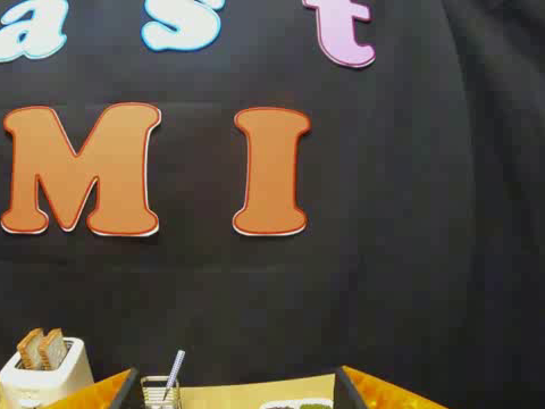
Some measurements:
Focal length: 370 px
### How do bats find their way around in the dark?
Many bats use echolocation, making high-pitched sounds and listening for the echoes.

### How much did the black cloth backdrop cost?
I can't tell the price of the backdrop from the photo.

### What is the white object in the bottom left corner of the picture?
A toaster with bread slices

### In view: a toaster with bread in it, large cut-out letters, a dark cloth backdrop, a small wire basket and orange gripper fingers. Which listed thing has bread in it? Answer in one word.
Toaster

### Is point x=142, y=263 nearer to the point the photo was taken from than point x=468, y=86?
Yes.

